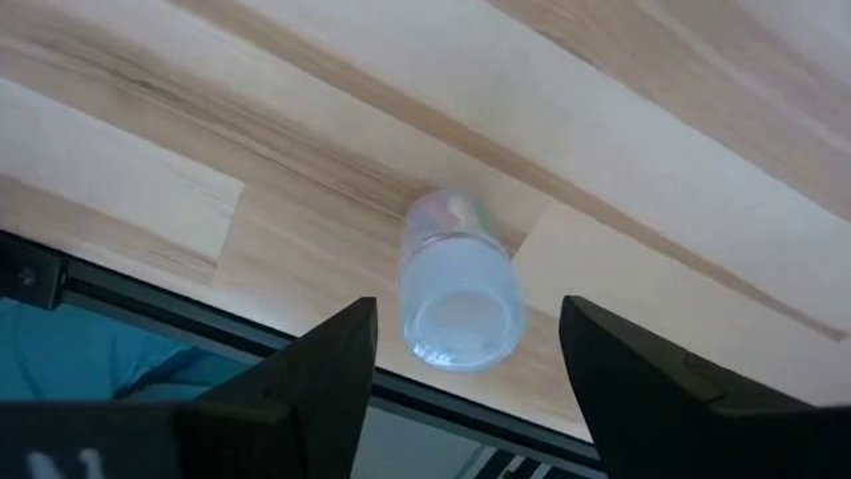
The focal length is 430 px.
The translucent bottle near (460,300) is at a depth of 4 inches.
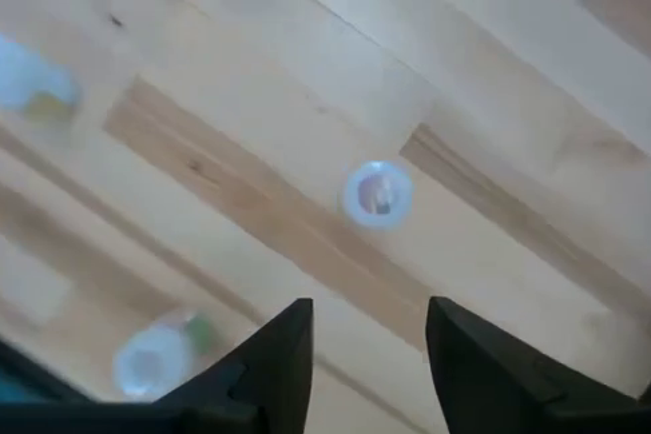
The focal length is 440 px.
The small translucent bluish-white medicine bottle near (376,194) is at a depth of 10 inches.
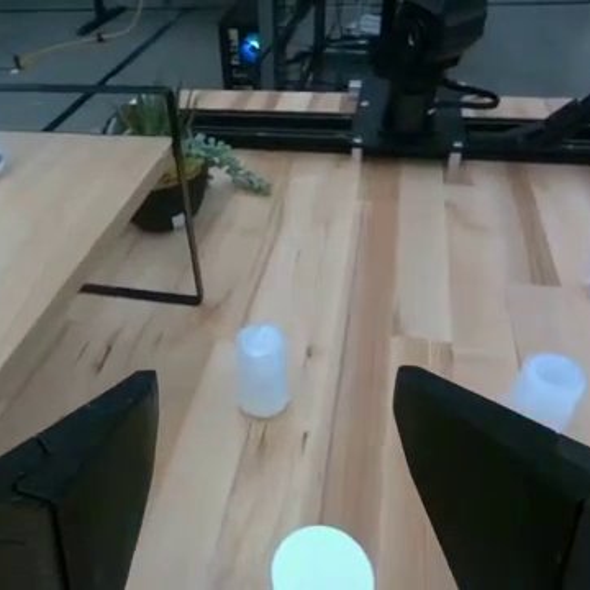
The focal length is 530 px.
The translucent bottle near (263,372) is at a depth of 13 inches.
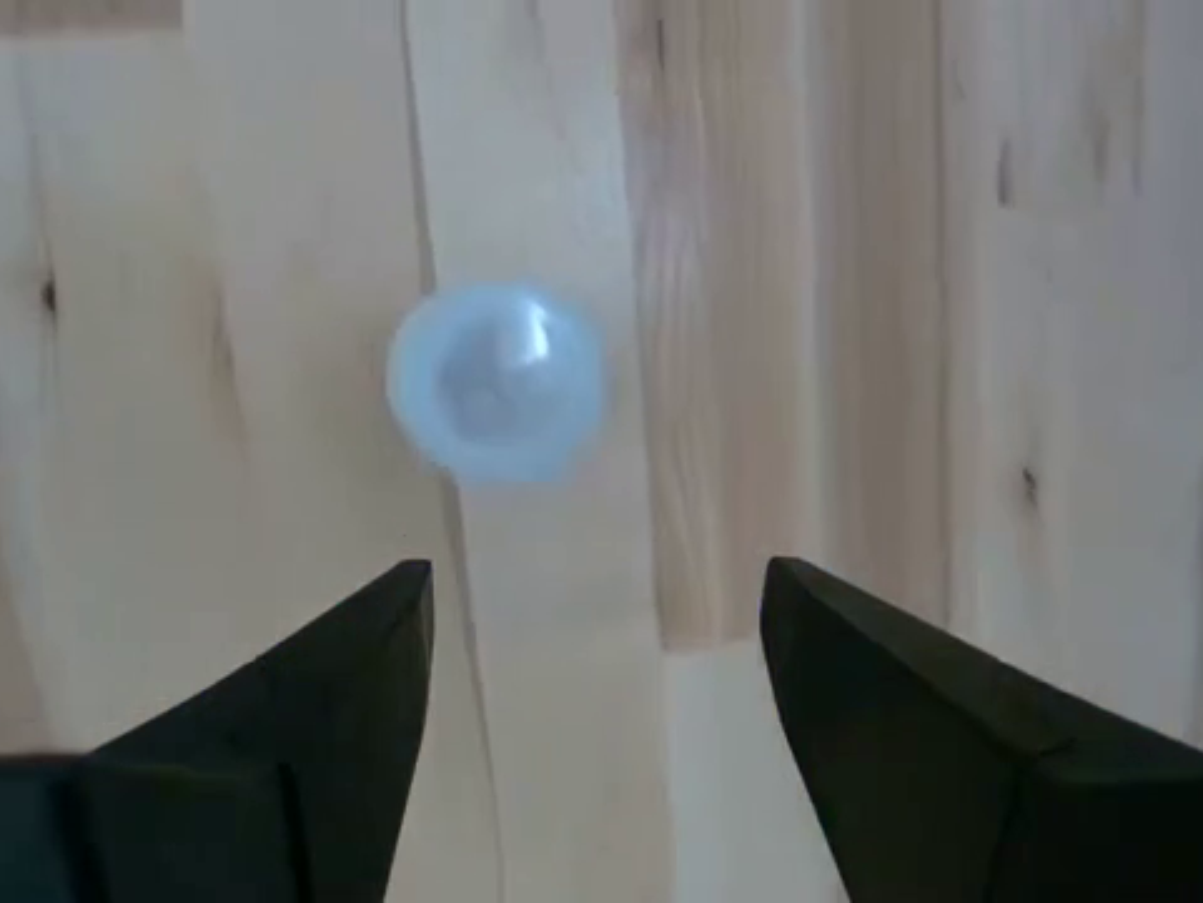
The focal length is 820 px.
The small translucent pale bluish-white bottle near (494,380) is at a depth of 5 inches.
